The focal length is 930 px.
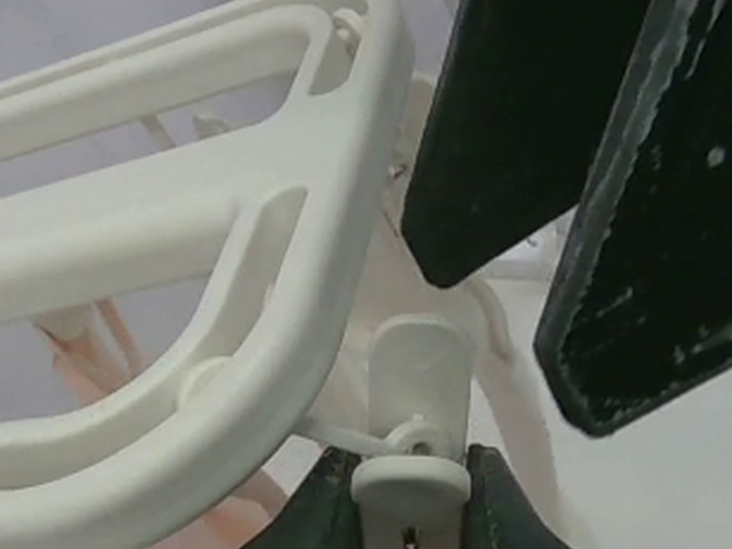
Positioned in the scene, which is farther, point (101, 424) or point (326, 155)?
point (326, 155)

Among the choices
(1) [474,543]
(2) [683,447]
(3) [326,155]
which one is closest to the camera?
(1) [474,543]

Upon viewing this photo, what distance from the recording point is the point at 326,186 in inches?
5.32

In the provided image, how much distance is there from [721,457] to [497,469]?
427 millimetres

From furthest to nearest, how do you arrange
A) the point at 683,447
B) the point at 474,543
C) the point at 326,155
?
the point at 683,447 > the point at 326,155 > the point at 474,543

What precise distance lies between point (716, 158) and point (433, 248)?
67 mm

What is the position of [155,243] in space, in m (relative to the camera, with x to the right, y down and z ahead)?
(-0.032, -0.004, 0.146)

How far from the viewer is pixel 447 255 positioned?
14.3 cm

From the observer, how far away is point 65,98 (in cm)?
20.9

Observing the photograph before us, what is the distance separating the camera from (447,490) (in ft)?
0.40

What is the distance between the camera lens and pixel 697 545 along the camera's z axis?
1.565ft

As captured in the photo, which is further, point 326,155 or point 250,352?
point 326,155

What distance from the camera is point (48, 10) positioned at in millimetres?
584

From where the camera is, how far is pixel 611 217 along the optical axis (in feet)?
0.26

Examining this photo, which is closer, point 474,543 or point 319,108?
point 474,543

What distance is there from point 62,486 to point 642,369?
0.233ft

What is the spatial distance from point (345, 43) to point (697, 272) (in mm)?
111

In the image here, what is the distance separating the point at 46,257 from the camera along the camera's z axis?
15.3 centimetres

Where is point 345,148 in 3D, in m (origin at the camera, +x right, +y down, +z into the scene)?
(-0.003, -0.019, 0.142)

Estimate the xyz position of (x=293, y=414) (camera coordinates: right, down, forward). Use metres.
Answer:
(-0.009, 0.018, 0.116)

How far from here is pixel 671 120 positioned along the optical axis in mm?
77

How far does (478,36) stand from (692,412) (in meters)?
0.45

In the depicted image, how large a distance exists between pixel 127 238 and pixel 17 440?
0.126 feet
